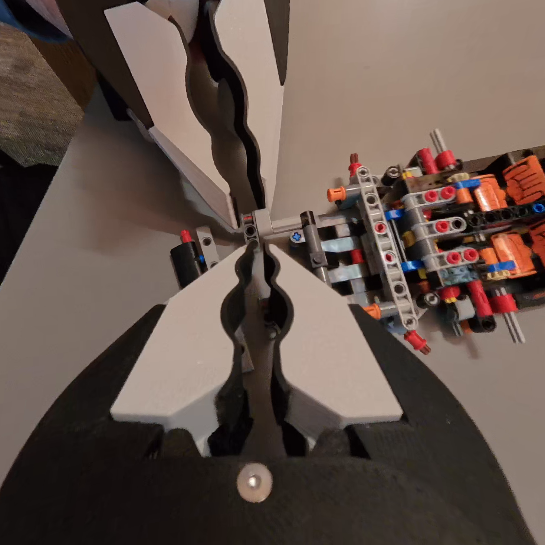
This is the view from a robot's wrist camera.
The range from the camera to point (417,122) is 206 mm.
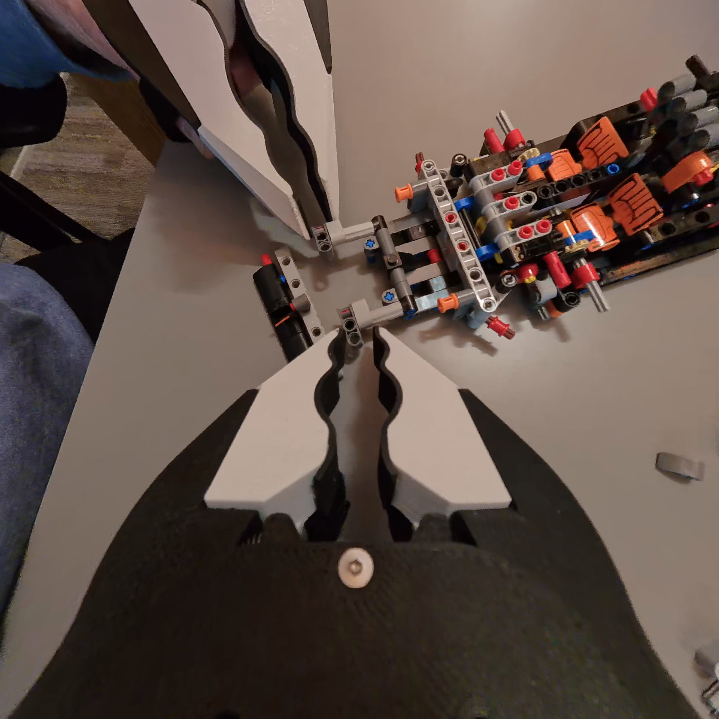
The range from the camera to point (32,99) is 220 mm.
